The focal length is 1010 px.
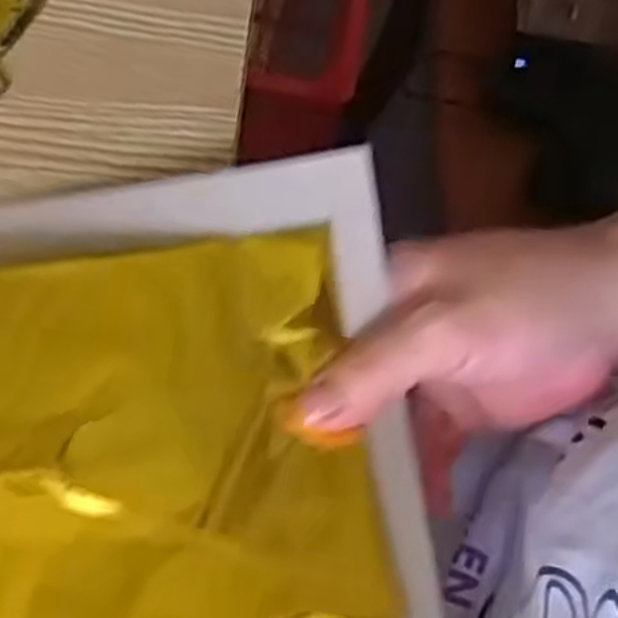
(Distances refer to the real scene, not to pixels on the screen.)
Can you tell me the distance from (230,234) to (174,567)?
0.379 feet

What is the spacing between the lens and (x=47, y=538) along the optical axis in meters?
0.31

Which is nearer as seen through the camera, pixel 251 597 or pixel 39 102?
pixel 251 597

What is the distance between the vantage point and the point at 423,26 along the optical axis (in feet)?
3.24

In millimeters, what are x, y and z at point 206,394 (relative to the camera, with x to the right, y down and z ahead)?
(-34, 28, 335)

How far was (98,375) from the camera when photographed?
13.08 inches

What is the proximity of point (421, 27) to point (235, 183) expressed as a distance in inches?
27.01

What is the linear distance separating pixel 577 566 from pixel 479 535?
10.8 centimetres

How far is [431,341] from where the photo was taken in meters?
0.32

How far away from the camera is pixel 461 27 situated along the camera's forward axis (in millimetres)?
983

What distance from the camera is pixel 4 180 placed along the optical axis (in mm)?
371

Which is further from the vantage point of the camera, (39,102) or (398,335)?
(39,102)

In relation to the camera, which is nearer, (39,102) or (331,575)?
(331,575)

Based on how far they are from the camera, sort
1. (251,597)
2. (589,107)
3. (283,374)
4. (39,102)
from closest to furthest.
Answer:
(251,597) < (283,374) < (39,102) < (589,107)

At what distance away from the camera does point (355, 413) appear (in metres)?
0.33

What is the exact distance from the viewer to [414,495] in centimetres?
32.9

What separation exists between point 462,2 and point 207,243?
69.8cm

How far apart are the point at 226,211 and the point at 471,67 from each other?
0.53m

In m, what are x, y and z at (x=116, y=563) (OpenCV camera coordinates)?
(-0.059, 0.078, 0.311)

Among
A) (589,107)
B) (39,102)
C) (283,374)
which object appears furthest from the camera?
(589,107)

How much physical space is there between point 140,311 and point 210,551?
0.272 feet

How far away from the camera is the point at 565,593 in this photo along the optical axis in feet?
0.94

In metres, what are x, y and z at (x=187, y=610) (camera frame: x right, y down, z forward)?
(-0.037, 0.091, 0.308)
